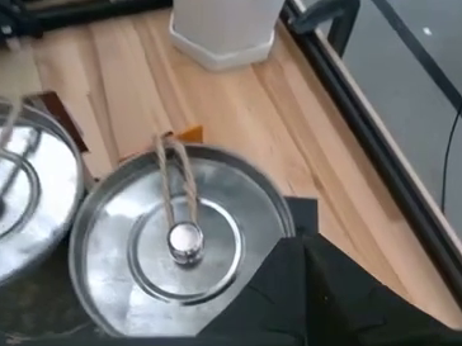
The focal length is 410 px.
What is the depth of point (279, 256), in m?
0.088
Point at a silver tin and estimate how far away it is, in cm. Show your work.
Location: (160, 276)
Endpoints: (91, 316), (245, 162)
Size in pixels = √((245 - 91)² + (316 - 162)²) = 218 px
True size ≈ 7.4 cm
Distance from the camera = focal length × true size / size in pixels = 410 × 7.4 / 218 = 13.9 cm
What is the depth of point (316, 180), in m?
0.418
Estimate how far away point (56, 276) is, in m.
0.150
